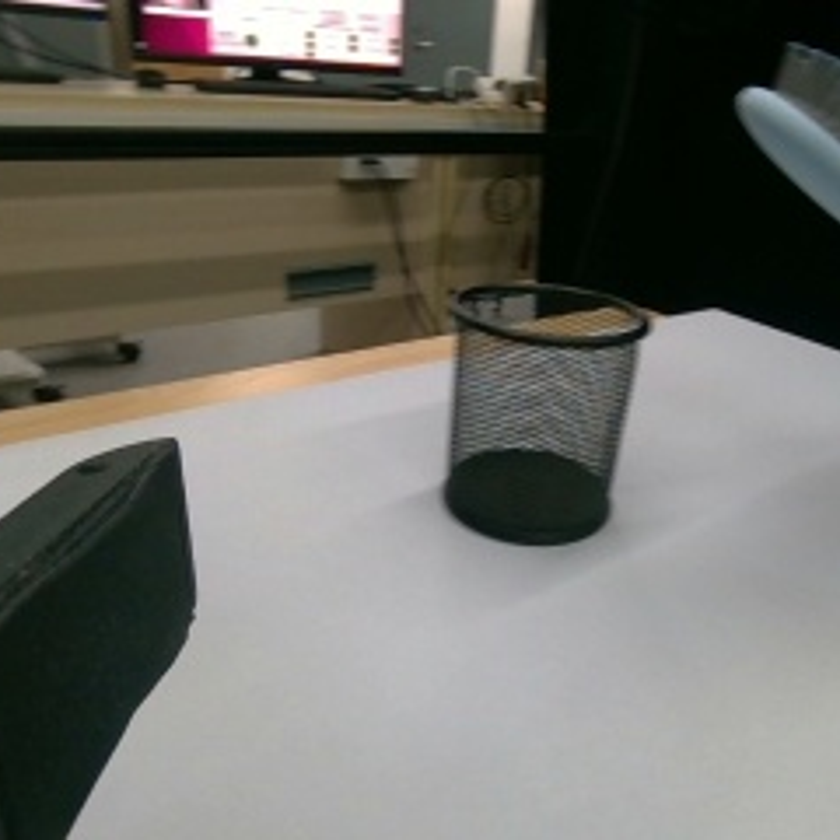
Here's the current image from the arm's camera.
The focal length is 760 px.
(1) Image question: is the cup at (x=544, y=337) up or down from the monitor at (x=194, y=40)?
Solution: down
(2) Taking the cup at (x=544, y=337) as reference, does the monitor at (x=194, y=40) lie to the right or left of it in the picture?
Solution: left
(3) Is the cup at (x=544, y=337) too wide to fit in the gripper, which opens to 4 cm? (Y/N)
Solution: Y
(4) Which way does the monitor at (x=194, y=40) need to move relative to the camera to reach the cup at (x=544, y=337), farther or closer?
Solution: closer
